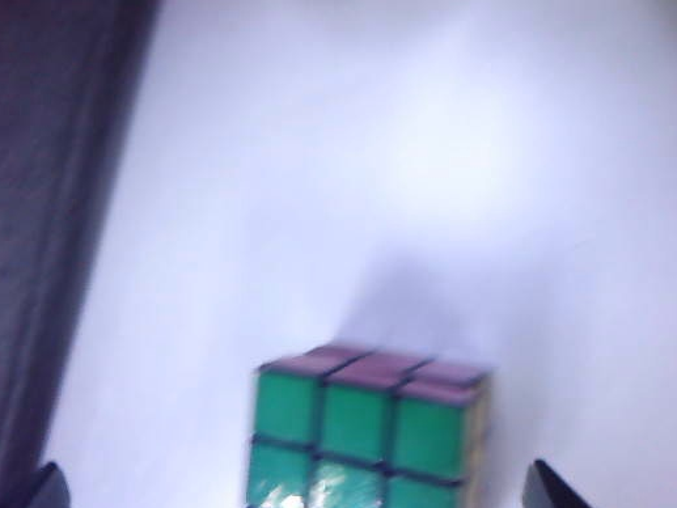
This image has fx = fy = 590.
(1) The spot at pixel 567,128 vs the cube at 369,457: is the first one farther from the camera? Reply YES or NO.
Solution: YES
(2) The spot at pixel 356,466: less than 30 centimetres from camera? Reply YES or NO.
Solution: YES
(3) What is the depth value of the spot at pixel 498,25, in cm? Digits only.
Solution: 20.2
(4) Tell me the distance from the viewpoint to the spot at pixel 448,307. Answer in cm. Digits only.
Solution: 20.4
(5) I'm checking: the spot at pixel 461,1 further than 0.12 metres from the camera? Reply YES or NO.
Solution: YES
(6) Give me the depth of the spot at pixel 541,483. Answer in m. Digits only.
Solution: 0.095
